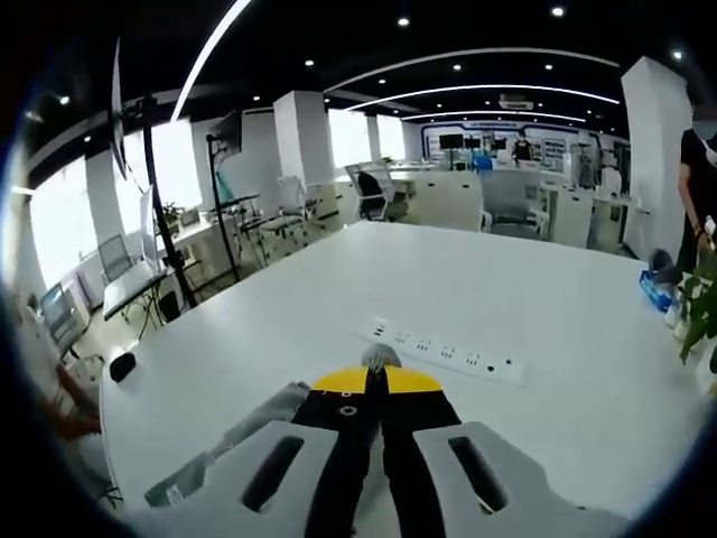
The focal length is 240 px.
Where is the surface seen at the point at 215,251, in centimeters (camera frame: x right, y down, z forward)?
(-198.7, -13.3, 258.6)

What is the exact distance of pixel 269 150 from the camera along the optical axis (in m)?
4.225

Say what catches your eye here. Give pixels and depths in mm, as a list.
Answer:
- bench (538, 293): 432 mm
- white power strip (448, 352): 341 mm

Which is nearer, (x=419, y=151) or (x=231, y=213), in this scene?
(x=231, y=213)

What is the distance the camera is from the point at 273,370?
339mm

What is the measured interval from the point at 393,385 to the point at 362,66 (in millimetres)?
4484

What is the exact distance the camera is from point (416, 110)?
5.560 metres

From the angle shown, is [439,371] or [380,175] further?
[380,175]

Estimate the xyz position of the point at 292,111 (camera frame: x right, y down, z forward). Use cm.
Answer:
(-140.8, -273.4, 352.8)

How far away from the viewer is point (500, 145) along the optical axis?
14.931ft

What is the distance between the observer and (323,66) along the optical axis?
9.399ft

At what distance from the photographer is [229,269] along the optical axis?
2.751 m

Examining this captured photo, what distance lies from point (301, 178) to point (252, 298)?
3.895 meters

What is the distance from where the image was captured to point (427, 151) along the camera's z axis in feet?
18.340

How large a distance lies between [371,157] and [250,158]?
306.3 cm

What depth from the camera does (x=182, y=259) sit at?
64.0cm

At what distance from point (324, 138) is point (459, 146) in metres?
3.109
